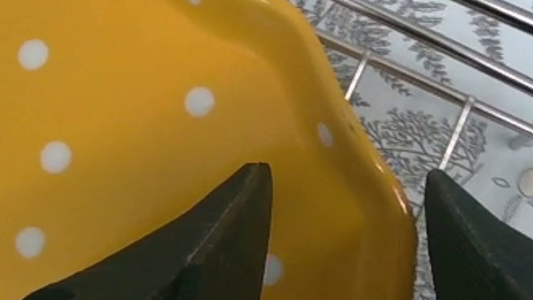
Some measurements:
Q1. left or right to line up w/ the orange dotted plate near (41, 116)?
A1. Left

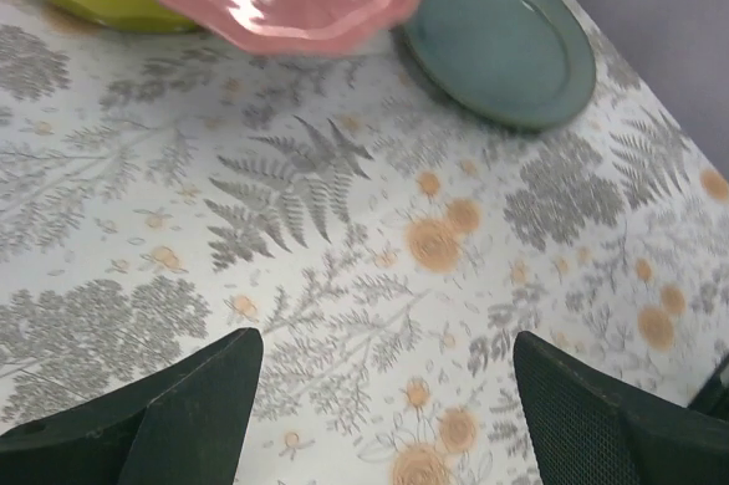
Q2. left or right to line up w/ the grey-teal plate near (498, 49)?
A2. Right

